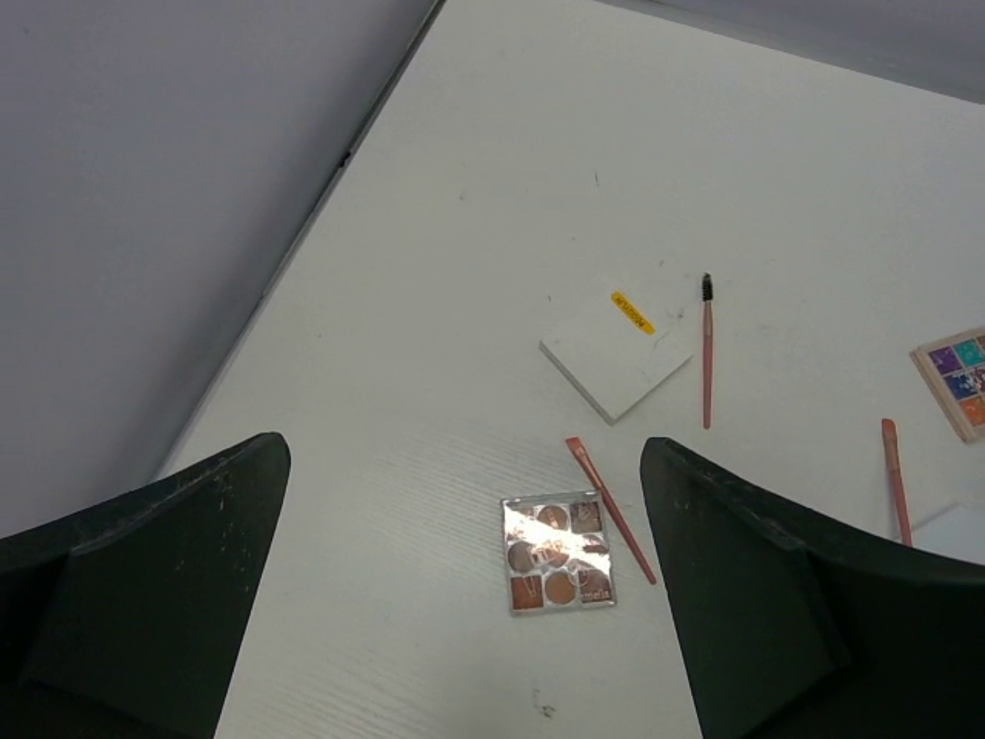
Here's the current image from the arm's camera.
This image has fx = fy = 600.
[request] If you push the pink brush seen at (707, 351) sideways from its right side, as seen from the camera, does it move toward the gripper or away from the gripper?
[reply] toward the gripper
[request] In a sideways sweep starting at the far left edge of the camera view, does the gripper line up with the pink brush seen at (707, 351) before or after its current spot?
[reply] after
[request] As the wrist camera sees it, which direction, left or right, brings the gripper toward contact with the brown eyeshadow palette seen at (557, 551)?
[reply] right
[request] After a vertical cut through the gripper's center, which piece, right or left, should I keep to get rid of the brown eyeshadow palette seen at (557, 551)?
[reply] left
